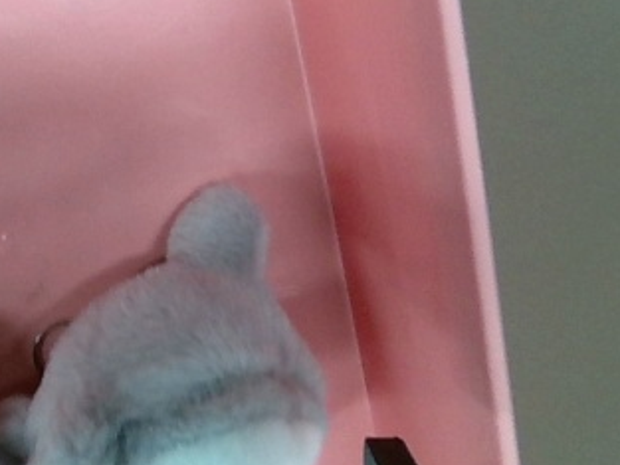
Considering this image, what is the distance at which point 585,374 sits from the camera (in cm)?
31.4

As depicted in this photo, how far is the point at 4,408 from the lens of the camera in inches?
9.60

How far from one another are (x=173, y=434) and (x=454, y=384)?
7.3cm

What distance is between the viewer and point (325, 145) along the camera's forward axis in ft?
0.823

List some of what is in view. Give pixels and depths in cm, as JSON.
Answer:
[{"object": "plush", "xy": [167, 410], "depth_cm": 19.7}]

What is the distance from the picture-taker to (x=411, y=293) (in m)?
0.218

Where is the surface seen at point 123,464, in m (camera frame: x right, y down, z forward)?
(-0.049, 0.060, 0.199)

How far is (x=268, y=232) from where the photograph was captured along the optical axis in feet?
0.857

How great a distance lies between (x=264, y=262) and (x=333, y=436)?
0.262ft

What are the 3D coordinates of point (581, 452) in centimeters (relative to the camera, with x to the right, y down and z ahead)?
(10.4, 8.5, 32.7)

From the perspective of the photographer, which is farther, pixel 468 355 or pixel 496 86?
pixel 496 86

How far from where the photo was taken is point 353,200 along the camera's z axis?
241 mm

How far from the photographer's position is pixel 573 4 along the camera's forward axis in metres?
0.261

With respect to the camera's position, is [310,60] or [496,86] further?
[496,86]

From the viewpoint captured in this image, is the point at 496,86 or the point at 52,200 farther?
the point at 496,86

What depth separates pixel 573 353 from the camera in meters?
0.309

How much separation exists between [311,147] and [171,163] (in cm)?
4.7
